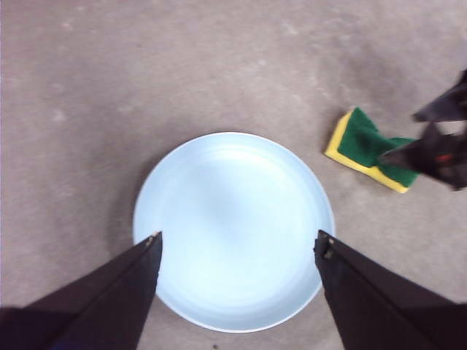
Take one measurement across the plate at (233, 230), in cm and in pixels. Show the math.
Physical size: about 20.4 cm
Edges: (207, 328), (255, 135)
Size in pixels = sqrt((255 - 207)^2 + (328 - 135)^2) = 199 px
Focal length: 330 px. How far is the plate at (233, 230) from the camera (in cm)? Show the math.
Distance from the camera = focal length * physical size / size in pixels = 330 * 20.4 / 199 = 33.8 cm
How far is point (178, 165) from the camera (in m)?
0.36
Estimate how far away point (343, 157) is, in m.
0.39
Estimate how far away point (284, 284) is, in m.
0.34
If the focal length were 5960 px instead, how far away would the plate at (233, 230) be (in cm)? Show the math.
Distance from the camera = focal length * physical size / size in pixels = 5960 * 20.4 / 199 = 611.0 cm
